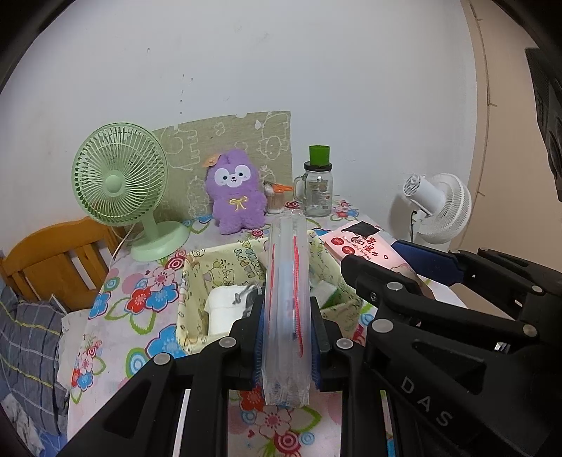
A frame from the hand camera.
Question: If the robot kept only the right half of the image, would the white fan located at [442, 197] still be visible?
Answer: Yes

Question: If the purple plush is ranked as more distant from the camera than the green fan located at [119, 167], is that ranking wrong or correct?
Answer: Correct

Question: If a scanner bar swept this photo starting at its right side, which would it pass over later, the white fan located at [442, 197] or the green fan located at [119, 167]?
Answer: The green fan

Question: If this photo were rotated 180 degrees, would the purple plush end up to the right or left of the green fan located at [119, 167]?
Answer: Left

